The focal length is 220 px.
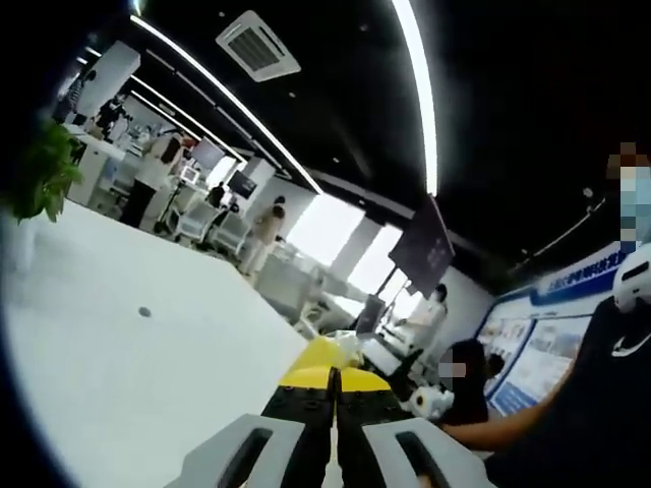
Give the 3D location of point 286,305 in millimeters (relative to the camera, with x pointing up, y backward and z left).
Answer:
(-309, -1598, 381)

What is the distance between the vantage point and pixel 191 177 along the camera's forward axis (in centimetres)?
253.1

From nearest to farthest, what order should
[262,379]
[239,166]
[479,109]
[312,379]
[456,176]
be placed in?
[312,379] → [262,379] → [479,109] → [456,176] → [239,166]

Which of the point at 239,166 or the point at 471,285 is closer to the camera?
the point at 471,285

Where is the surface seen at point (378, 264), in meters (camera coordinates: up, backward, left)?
(0.001, -4.725, -0.942)

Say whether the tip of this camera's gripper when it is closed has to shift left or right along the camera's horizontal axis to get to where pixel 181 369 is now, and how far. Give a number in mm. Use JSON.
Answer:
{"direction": "left", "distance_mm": 327}

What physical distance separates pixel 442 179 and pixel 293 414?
309.9cm

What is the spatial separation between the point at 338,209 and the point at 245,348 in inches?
202.53

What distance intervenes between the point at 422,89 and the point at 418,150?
4.577 ft

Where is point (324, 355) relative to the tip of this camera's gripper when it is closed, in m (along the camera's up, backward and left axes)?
(-0.005, -0.001, 0.004)

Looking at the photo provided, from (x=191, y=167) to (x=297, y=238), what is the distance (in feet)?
11.11

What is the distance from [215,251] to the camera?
3.09 m

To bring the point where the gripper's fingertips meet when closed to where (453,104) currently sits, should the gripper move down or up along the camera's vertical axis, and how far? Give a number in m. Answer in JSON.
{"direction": "up", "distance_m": 1.544}

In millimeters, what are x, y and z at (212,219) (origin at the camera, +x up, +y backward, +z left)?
(582, -2370, 1575)

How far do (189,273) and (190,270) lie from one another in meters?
0.03

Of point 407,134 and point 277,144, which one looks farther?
point 277,144

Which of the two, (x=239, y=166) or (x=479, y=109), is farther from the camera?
(x=239, y=166)

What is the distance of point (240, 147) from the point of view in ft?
18.72

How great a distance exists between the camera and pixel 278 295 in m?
1.57

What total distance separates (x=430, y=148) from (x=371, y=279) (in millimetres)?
3320

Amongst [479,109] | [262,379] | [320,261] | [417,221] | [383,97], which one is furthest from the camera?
[320,261]

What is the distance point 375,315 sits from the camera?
3.698ft

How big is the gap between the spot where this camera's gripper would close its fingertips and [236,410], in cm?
39.4

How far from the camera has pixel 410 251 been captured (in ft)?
2.96

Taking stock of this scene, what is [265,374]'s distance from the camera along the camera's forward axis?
528 mm

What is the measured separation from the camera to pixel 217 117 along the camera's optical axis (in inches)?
161.43

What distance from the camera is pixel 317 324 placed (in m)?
2.32
